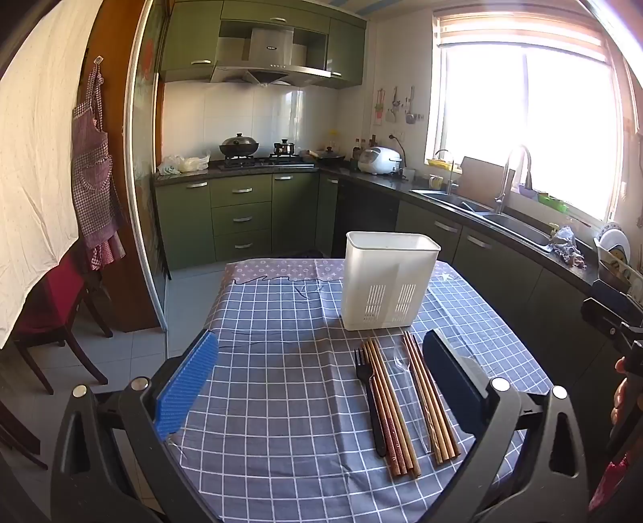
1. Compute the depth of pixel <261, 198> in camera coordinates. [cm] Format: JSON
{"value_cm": 180}
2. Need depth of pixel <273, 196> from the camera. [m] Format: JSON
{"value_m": 1.84}
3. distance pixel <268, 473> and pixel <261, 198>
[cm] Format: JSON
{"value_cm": 180}
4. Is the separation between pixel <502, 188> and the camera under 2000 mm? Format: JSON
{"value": true}
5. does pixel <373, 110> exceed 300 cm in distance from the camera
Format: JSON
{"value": false}
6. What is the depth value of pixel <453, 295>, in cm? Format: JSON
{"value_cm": 52}
